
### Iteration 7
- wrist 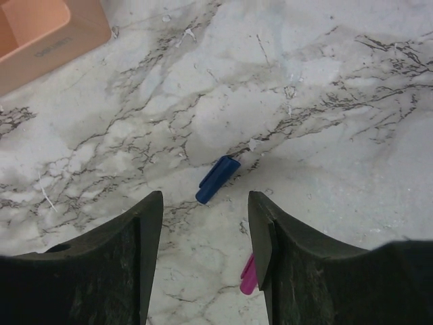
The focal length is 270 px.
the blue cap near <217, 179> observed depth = 19.2 cm.

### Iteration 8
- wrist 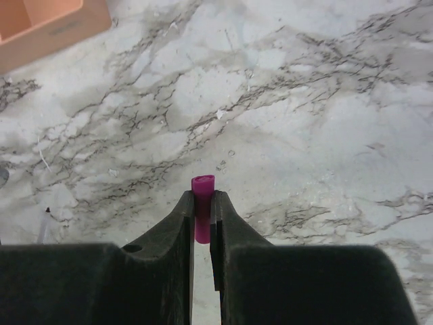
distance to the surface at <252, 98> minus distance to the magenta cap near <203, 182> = 9.8 cm.
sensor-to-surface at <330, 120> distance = 22.8 cm.
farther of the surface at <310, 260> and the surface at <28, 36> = The surface at <28, 36>.

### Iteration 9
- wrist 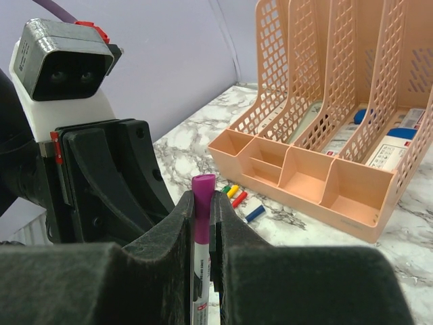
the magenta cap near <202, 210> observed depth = 14.1 cm.
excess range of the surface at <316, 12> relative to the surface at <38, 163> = 35.9 cm.
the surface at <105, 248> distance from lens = 3.6 cm.
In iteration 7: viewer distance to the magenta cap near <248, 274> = 20.4 cm.
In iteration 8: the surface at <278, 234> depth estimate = 24.7 cm.
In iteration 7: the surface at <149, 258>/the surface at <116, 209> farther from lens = The surface at <116, 209>.
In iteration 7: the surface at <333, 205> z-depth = 18.8 cm.
